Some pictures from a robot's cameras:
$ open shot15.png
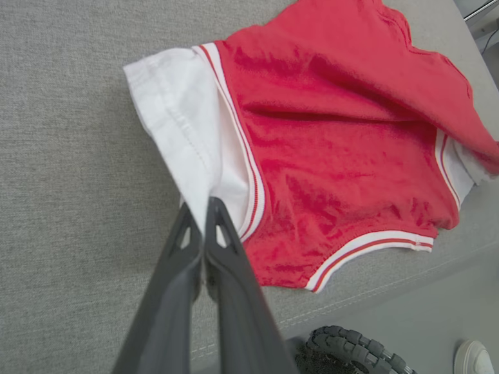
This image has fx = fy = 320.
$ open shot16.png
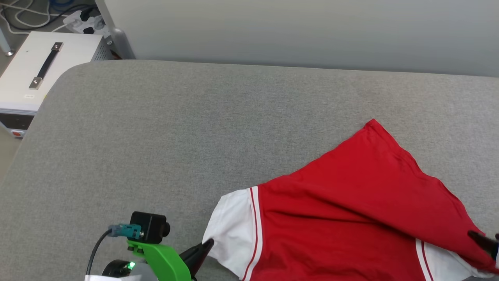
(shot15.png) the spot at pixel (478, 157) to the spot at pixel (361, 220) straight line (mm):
198
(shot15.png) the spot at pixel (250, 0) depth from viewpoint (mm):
270
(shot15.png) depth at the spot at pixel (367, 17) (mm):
354
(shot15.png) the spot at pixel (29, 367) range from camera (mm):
141
